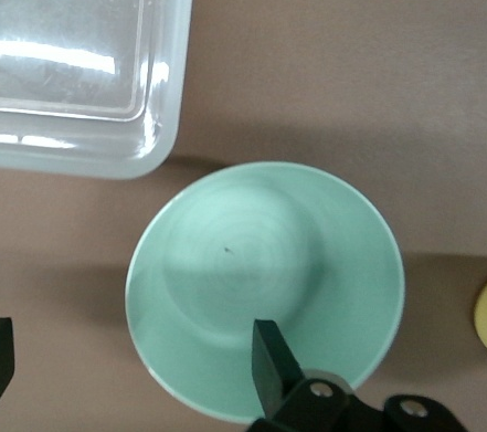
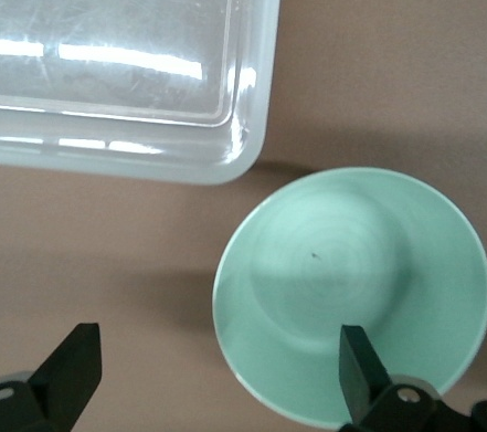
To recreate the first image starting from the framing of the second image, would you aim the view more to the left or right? right
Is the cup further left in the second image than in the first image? no
